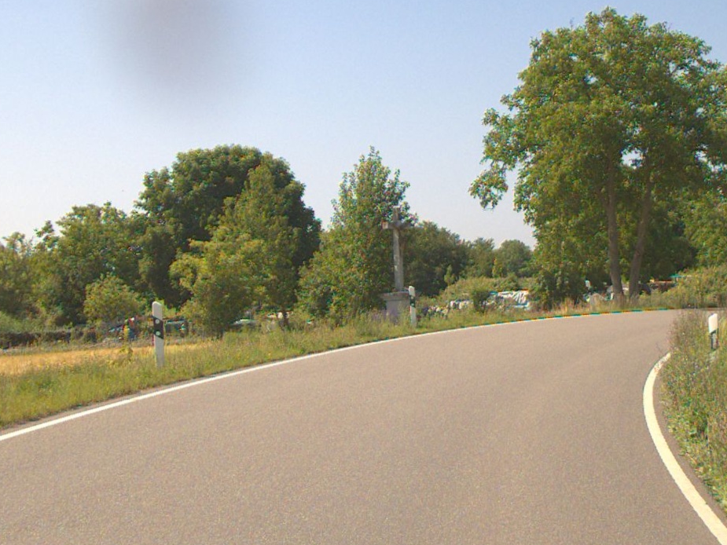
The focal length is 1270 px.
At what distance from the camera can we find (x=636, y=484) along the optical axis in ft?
30.9

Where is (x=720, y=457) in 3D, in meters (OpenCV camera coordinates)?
(2.79, 1.38, 9.86)

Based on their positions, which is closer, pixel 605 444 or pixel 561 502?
pixel 561 502

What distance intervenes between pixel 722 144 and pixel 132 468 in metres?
45.2

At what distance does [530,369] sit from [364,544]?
12880 millimetres

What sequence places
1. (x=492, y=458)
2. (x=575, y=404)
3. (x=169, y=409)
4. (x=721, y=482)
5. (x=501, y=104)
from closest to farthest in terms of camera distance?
(x=721, y=482) → (x=492, y=458) → (x=169, y=409) → (x=575, y=404) → (x=501, y=104)

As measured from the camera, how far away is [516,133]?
175 feet

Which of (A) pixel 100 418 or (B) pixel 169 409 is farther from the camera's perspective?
(B) pixel 169 409

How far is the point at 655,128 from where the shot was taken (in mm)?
49298

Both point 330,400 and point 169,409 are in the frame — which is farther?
point 330,400

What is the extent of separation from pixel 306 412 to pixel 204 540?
633 centimetres

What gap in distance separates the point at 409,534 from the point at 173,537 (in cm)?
137

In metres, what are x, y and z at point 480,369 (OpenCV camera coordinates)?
(1.81, 1.43, 19.63)

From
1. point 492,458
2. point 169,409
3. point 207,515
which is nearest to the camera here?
point 207,515

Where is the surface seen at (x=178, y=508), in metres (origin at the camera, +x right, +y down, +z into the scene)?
(-1.18, 1.44, 8.15)

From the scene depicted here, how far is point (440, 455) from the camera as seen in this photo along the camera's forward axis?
1061 centimetres

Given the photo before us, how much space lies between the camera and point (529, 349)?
24377mm

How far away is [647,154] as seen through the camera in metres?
53.3

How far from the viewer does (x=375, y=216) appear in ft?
136

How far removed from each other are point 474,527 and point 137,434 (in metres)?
4.83

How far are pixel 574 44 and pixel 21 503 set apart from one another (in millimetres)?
44058

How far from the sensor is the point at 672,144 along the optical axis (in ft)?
160

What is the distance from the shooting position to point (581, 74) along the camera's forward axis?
50599 millimetres
